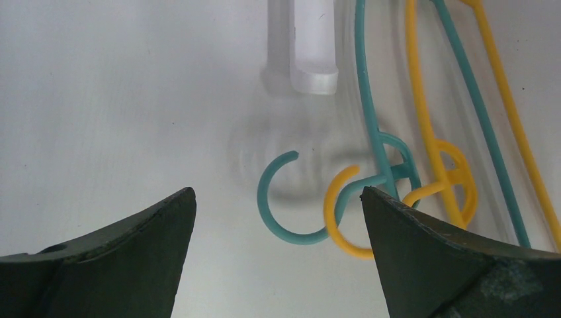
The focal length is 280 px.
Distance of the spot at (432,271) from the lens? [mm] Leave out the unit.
81
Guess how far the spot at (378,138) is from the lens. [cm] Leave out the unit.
21.2
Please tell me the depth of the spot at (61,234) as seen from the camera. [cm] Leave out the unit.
18.2
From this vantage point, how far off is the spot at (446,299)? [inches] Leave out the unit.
2.9
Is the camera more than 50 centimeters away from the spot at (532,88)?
No
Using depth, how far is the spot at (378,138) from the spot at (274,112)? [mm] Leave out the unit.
80
